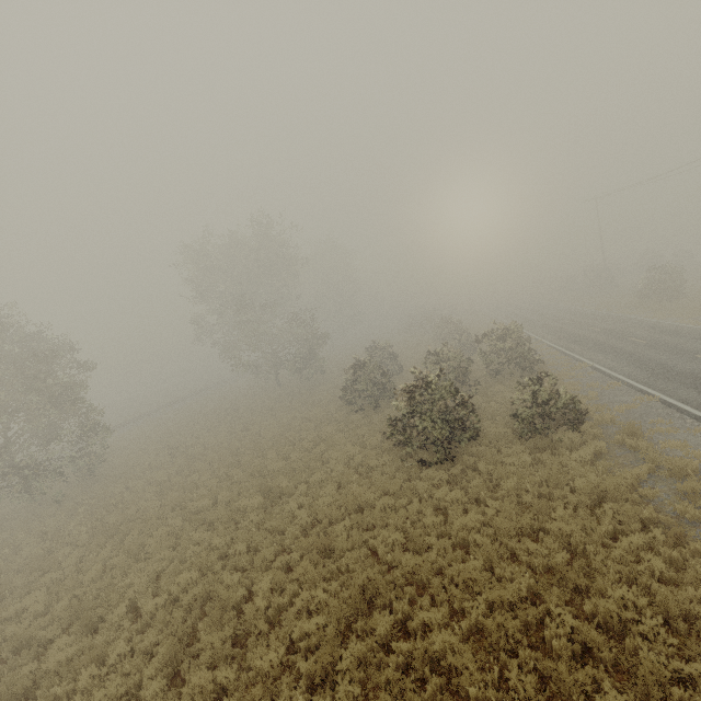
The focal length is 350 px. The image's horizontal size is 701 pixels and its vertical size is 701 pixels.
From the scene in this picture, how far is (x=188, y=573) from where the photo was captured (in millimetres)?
10469

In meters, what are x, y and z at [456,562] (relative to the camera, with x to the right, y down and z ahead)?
(2.74, 5.48, 9.07)

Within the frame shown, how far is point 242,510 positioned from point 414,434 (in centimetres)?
770

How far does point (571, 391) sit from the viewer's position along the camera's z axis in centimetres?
1752

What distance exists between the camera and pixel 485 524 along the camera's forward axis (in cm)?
998

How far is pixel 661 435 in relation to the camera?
11914 mm

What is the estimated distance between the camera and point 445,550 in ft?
31.3

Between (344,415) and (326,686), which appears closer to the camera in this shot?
(326,686)

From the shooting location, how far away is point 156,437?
31.5 m

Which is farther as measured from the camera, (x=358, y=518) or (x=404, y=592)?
(x=358, y=518)

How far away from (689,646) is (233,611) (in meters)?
9.62

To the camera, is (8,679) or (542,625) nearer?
(542,625)

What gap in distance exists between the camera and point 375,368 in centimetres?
2211

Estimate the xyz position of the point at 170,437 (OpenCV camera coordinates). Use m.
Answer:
(-14.99, 7.24, 29.16)

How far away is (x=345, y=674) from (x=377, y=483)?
20.9 feet

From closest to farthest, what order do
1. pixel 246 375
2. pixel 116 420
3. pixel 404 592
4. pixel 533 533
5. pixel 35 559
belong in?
pixel 404 592 < pixel 533 533 < pixel 35 559 < pixel 116 420 < pixel 246 375

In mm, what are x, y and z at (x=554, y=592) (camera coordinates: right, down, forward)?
(4230, 5001, 7258)

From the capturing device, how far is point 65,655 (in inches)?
344

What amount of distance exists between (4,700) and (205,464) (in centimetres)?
1224

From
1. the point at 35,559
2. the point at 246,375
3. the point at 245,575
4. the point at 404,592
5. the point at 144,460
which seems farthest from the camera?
the point at 246,375
